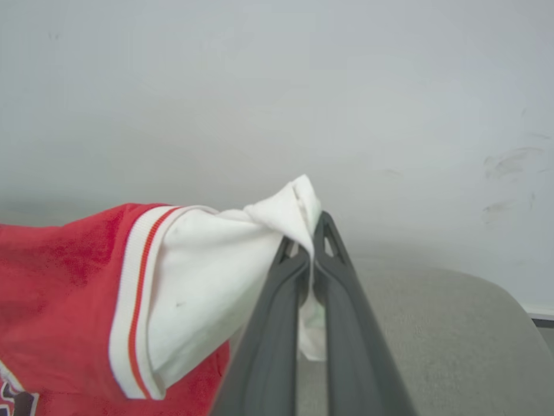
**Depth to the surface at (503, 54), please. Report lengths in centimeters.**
I'd say 34.3 cm.

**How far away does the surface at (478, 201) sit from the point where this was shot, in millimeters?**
Roughly 480 mm.

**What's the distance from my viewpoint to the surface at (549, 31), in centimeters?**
About 31.7 cm.

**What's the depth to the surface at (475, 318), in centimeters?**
That's 34.9 cm.

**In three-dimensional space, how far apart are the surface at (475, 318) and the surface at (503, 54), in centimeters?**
Somewhere around 35.3 cm.

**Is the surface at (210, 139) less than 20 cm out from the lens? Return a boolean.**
false

